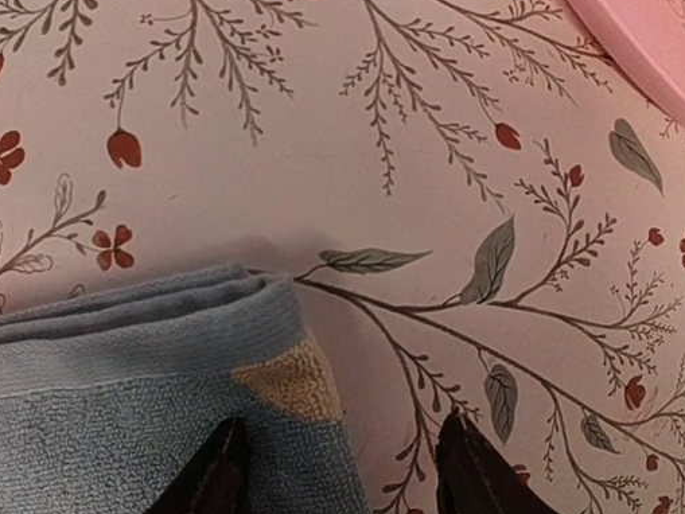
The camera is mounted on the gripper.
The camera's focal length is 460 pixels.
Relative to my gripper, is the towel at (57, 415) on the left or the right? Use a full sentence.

In the photo, the towel at (57, 415) is found to the left of the gripper.

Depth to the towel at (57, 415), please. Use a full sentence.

The towel at (57, 415) sits 8.7 centimetres from the camera.

